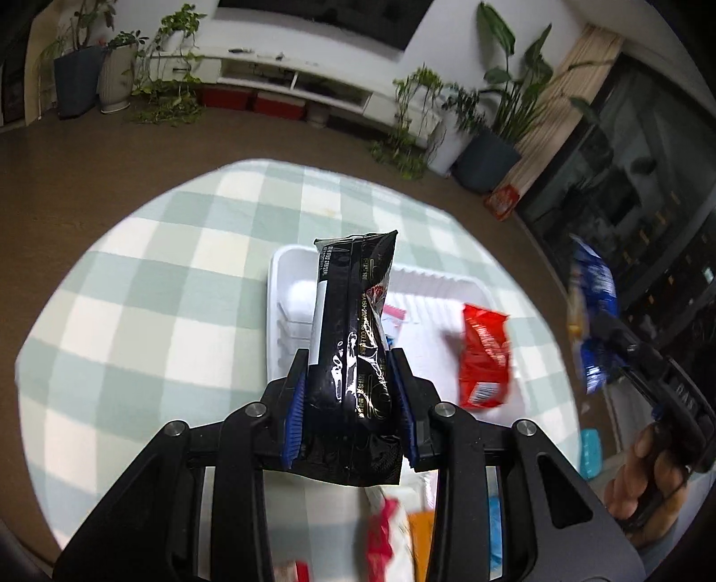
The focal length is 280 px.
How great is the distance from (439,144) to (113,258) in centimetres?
206.3

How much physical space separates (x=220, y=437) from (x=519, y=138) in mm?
2350

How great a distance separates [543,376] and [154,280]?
1.705 ft

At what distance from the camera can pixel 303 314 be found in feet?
0.849

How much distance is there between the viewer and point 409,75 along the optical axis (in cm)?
152.7

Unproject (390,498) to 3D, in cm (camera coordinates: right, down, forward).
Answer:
(2.9, 14.9, 15.3)

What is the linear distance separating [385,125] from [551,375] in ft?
6.008

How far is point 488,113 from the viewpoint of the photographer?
1.682 m

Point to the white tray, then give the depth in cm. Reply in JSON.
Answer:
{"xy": [287, 287], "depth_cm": 26.5}

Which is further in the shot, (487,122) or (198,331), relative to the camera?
(487,122)

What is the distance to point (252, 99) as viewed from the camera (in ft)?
4.792

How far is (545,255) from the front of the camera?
205.3cm

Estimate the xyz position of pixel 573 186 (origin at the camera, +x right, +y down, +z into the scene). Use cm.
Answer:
(213.1, -96.4, 187.9)

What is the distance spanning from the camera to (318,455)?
92mm

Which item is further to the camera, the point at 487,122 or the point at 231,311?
the point at 487,122

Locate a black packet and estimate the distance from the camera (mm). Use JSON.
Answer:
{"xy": [354, 354], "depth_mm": 111}

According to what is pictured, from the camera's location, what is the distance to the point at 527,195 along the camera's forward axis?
2.133 metres

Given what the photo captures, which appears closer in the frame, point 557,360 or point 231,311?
point 231,311

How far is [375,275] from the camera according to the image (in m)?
0.144
